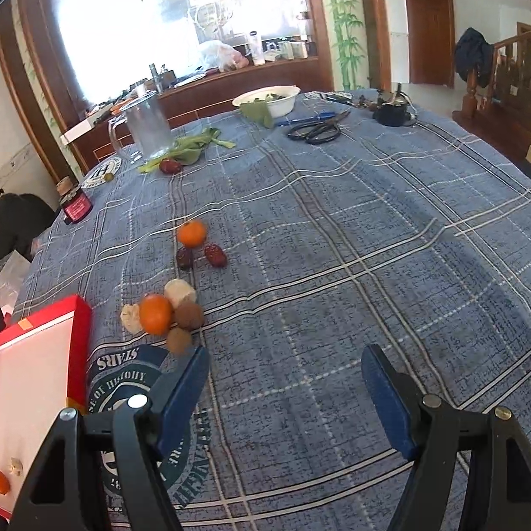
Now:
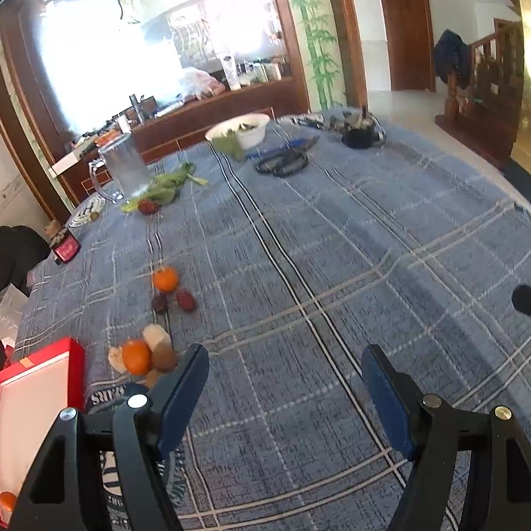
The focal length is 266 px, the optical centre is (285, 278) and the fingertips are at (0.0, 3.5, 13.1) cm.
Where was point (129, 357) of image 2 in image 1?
[147, 313]
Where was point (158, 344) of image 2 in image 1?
[182, 299]
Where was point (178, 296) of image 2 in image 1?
[205, 251]
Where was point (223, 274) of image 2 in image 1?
[258, 231]
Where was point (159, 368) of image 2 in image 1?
[183, 325]
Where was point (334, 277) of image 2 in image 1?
[379, 240]
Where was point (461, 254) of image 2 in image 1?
[498, 232]
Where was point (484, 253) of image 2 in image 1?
[518, 233]
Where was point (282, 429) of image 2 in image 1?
[330, 397]
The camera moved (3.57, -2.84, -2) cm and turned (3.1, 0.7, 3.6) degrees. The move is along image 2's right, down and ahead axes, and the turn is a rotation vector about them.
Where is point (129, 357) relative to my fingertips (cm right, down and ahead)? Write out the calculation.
In image 1: (147, 313)
Lens distortion: too large to triangulate
Depth by eye ≈ 21.4 cm
Right of the camera ≈ -14.8 cm
Down from the camera ≈ 7.6 cm
Offset = (right, down, depth) − fingertips = (-14.8, 7.6, 21.4) − (0.0, 3.5, 13.1) = (-14.8, 4.1, 8.3) cm
Between the fingers? no
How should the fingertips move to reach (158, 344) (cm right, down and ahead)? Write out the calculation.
In image 1: (182, 299)
Lens distortion: too large to triangulate
Depth by eye ≈ 22.9 cm
Right of the camera ≈ -12.2 cm
Down from the camera ≈ 6.4 cm
Offset = (right, down, depth) − fingertips = (-12.2, 6.4, 22.9) − (0.0, 3.5, 13.1) = (-12.2, 2.9, 9.8) cm
Between the fingers? no
